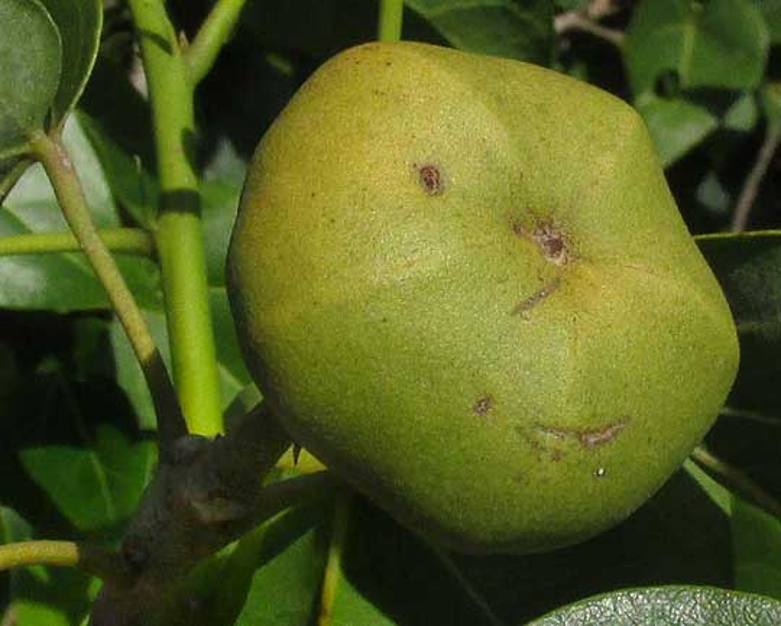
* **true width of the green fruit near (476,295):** 43mm
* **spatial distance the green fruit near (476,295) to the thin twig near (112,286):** 45mm
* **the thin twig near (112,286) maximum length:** 31mm
